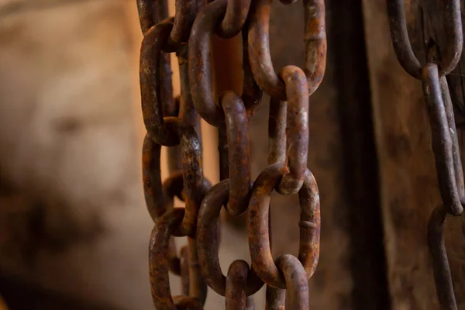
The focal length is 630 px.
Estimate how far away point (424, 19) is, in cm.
35.1
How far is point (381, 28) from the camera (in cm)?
37.8
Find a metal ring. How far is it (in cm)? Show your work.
Location: (441, 140)
Edge pixels: (428, 64), (455, 215)
Apparent size = √((455 - 428)² + (215 - 64)²) = 153 px
True size ≈ 7.2 cm
Depth = focal length · true size / apparent size = 630 · 7.2 / 153 = 29.6 cm
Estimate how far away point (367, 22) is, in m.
0.385
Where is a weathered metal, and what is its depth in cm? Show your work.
Location: (262, 226)
Edge pixels: (279, 287), (280, 163)
Apparent size = √((280 - 279)² + (287 - 163)²) = 124 px
True size ≈ 4.7 cm
Depth = focal length · true size / apparent size = 630 · 4.7 / 124 = 23.9 cm
